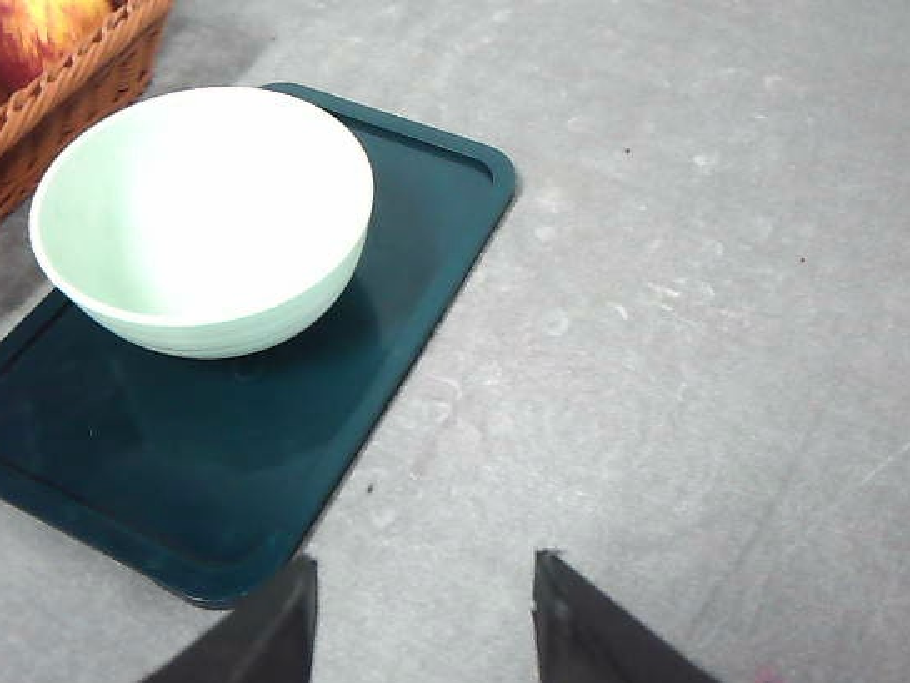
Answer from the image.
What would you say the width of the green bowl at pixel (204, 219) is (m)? Probably around 0.129 m.
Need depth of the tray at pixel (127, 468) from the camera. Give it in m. That's 0.301 m.
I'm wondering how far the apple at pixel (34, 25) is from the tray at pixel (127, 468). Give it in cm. It comes to 22.4 cm.
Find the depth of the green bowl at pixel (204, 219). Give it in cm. Maybe 35.0 cm.
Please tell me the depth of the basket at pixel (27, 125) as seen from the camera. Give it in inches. The basket at pixel (27, 125) sits about 13.2 in away.
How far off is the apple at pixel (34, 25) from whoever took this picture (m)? The apple at pixel (34, 25) sits about 0.360 m away.
